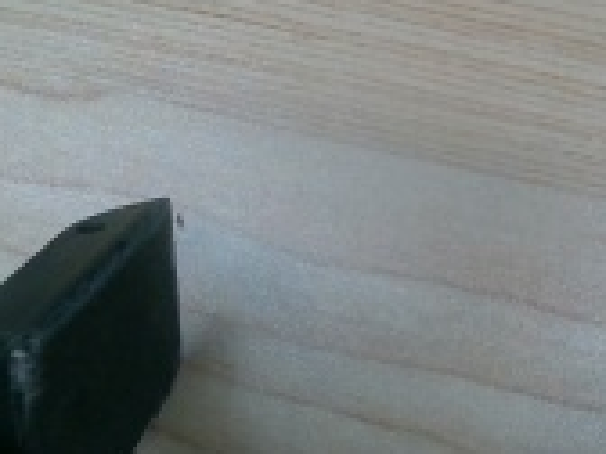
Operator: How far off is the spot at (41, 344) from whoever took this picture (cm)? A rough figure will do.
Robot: 7 cm
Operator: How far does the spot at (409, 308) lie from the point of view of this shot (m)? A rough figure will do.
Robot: 0.11 m
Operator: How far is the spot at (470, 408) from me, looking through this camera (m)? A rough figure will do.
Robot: 0.10 m
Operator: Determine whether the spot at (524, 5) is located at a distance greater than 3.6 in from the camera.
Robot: yes
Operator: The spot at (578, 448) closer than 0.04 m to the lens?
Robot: no
